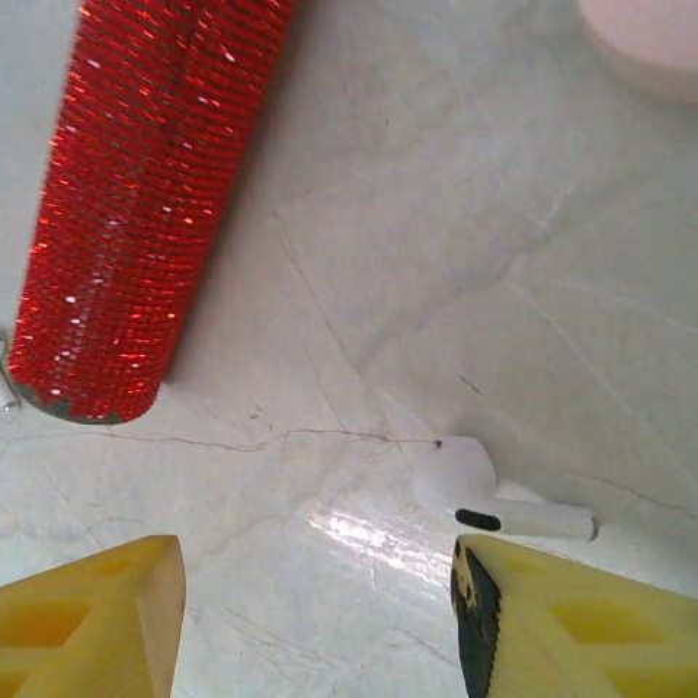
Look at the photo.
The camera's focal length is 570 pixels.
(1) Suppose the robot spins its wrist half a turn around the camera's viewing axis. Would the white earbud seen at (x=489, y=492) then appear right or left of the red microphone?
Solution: Left
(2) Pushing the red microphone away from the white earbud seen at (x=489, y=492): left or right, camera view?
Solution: Left
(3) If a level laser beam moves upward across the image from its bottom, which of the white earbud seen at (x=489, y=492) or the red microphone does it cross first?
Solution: The white earbud
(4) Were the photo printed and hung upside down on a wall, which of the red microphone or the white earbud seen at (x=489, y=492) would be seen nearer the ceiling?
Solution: The white earbud
